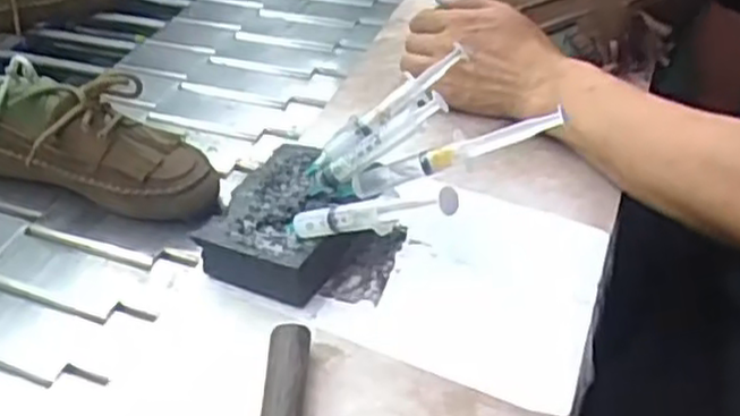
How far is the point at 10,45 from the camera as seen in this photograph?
0.982m

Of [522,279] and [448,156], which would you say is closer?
[448,156]

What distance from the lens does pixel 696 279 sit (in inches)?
29.33

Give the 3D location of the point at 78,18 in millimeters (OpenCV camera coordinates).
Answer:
(-376, -245, 1030)

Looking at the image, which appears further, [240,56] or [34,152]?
[240,56]

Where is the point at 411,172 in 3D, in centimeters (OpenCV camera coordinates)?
(2.6, -2.3, 54.8)

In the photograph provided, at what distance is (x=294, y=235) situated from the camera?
534mm

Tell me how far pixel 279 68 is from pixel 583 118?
38.3 centimetres

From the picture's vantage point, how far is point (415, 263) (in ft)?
1.864

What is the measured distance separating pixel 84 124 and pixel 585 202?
403 mm

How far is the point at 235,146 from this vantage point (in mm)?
783

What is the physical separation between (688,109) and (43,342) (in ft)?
1.552

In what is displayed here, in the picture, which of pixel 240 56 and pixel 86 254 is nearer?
pixel 86 254

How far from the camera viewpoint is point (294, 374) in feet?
1.508

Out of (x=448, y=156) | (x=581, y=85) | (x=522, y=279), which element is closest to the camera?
(x=448, y=156)

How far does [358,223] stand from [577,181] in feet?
0.735

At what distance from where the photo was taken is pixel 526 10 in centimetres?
72.1

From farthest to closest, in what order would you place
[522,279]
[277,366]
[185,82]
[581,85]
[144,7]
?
[144,7] → [185,82] → [581,85] → [522,279] → [277,366]

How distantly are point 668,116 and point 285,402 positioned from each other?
33.3 cm

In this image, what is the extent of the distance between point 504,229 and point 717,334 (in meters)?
0.271

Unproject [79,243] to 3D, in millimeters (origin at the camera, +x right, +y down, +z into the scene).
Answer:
(-239, 29, 658)

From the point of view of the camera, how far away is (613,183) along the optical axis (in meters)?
0.637

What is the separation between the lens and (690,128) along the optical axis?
0.581 metres
